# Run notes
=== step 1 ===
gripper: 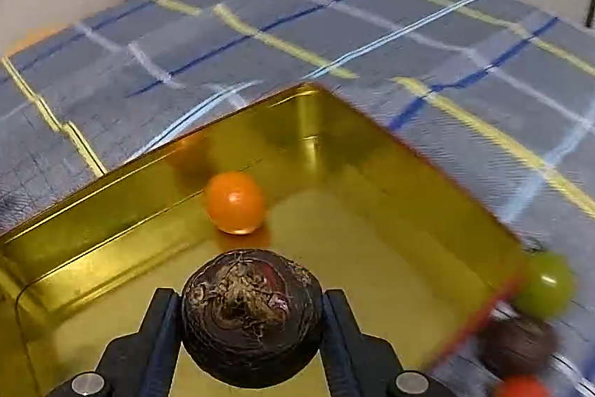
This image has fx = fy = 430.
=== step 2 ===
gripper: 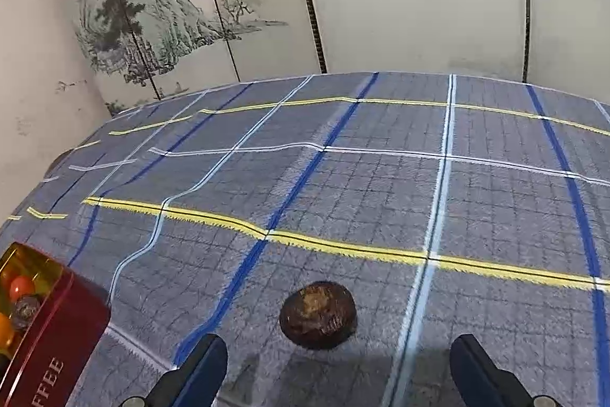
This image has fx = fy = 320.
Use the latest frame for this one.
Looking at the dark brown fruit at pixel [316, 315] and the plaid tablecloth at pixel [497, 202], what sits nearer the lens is the dark brown fruit.
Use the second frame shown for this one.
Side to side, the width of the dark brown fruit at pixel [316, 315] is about 0.037 meters.
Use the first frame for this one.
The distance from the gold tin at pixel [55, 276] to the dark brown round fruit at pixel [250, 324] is 0.191 meters.
